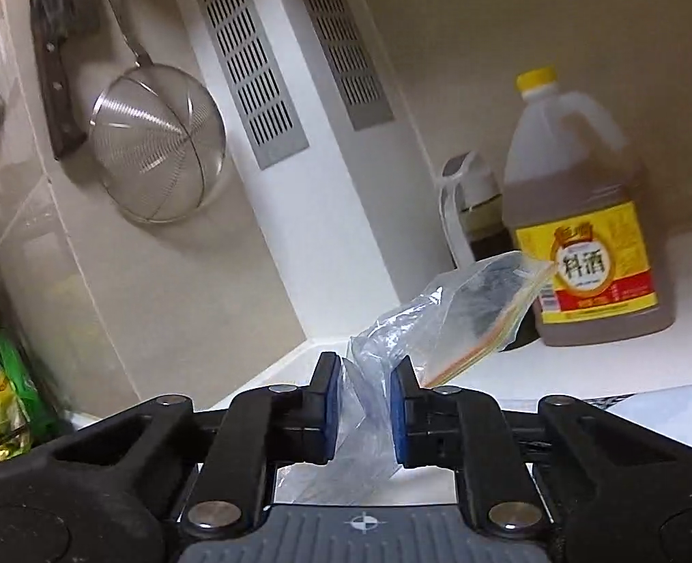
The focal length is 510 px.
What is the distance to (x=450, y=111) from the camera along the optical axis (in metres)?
0.57

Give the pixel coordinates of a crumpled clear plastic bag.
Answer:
[372,371]

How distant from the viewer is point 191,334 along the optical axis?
51.4 cm

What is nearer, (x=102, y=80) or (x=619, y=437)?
(x=619, y=437)

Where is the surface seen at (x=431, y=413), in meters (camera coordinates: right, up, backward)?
(0.017, -0.026, -0.099)

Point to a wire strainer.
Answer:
(157, 149)

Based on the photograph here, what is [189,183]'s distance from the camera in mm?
503

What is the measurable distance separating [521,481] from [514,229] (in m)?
0.42

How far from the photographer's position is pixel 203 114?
486 mm

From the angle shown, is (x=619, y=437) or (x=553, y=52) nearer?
(x=619, y=437)

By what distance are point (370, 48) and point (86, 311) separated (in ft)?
1.42

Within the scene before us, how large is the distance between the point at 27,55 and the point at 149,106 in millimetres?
146

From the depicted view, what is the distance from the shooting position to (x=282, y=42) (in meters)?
0.49

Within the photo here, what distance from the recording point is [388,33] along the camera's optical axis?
1.865ft

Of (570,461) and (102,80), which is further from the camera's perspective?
(102,80)

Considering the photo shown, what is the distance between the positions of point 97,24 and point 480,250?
0.47m

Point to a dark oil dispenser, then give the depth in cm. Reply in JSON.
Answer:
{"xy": [471, 214], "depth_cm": 48.9}

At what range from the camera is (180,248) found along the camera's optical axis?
517 mm

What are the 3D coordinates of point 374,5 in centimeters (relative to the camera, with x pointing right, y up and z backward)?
(3.2, 33.7, -56.3)

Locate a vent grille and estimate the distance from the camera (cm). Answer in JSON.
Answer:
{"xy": [242, 50], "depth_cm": 51.6}

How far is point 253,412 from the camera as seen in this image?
90 mm
